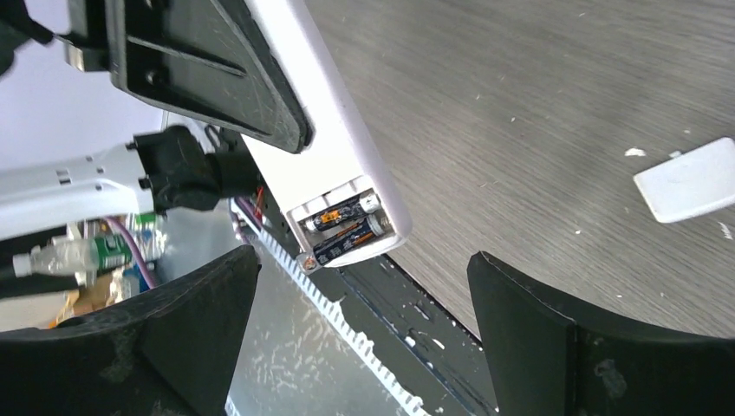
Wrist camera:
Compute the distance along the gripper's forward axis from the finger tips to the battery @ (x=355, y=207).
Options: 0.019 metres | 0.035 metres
0.019 metres
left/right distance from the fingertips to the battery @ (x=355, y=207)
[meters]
0.003 metres to the left
